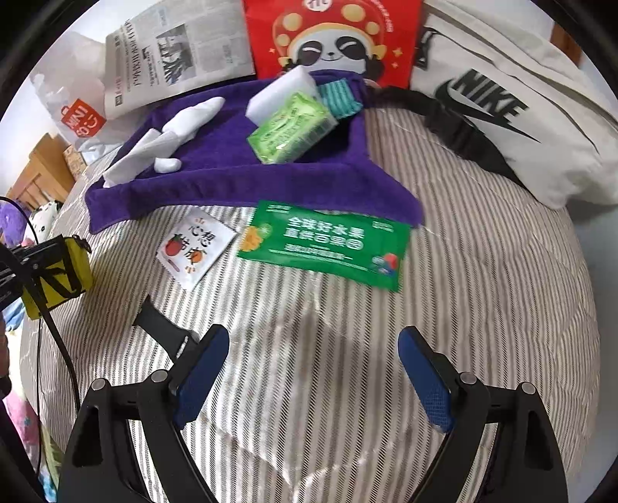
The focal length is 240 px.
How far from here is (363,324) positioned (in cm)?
15.1

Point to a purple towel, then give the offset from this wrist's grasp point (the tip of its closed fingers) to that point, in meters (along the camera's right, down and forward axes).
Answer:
(232, 182), offset (-0.069, -0.103, 0.052)

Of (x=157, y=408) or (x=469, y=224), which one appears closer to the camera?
(x=157, y=408)

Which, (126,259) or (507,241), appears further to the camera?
(126,259)

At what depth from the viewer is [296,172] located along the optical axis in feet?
0.553

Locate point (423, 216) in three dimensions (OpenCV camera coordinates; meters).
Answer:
(0.088, -0.038, 0.175)

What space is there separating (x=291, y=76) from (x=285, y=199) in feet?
0.501

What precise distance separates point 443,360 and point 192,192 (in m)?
0.225

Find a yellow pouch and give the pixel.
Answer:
[62,275]

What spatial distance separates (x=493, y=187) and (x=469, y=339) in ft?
0.578

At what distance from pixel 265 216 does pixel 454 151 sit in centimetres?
22.7

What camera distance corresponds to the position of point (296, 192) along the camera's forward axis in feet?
0.600

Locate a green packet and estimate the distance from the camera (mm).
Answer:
(325, 244), 173 mm

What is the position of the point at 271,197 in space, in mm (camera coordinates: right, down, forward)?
(-35, -54, 191)

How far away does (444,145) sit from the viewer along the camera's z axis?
0.756ft

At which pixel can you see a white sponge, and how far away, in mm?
(282, 93), 207 mm

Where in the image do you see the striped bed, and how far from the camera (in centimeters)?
(483, 290), 15.2 centimeters

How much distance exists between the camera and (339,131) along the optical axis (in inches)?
8.78

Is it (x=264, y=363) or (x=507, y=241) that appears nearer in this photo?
(x=264, y=363)

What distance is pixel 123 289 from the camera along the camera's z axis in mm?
175

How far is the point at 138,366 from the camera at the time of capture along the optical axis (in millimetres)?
142

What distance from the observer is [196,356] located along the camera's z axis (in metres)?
0.078
